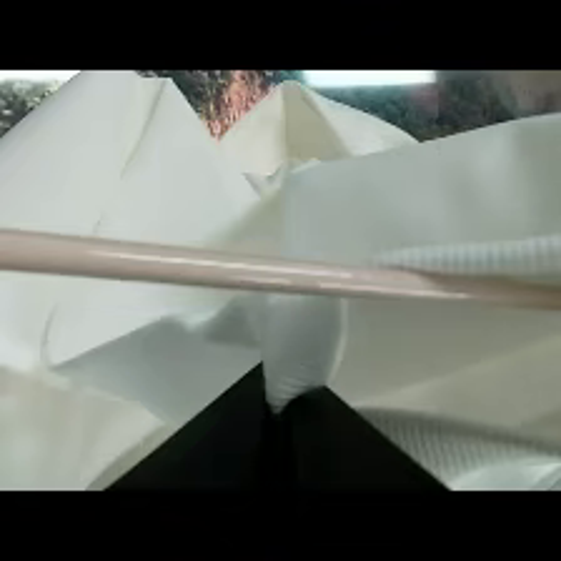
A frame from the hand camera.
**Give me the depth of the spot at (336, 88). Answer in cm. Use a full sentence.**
Measured from the camera, the spot at (336, 88) is 40.0 cm away.

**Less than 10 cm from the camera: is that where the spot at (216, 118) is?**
Nope

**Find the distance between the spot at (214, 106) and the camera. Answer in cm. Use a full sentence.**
The spot at (214, 106) appears at a camera distance of 34.3 cm.

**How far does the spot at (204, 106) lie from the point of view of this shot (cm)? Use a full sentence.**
Looking through the camera, the spot at (204, 106) is about 33.9 cm away.

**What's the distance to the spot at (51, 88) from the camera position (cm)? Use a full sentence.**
The camera sees the spot at (51, 88) at a depth of 28.9 cm.

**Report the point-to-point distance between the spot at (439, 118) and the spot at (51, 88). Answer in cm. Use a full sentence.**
The real-world distance between the spot at (439, 118) and the spot at (51, 88) is approximately 29.4 cm.

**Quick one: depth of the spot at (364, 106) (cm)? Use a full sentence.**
The spot at (364, 106) is at a depth of 41.4 cm.

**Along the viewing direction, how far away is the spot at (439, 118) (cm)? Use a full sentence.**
Judging by eye, the spot at (439, 118) is 46.0 cm from the camera.

